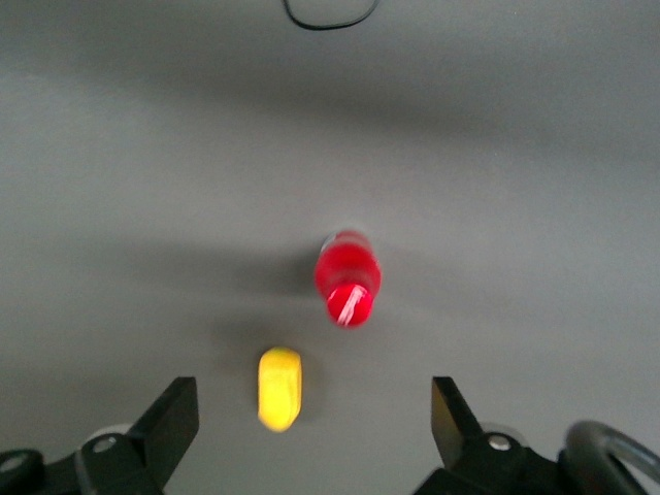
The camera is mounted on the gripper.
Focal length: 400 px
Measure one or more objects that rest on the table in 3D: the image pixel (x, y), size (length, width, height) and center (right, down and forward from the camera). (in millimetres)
yellow block: [279, 385]; [75, 41, 39]; [-50, 142, 404] mm

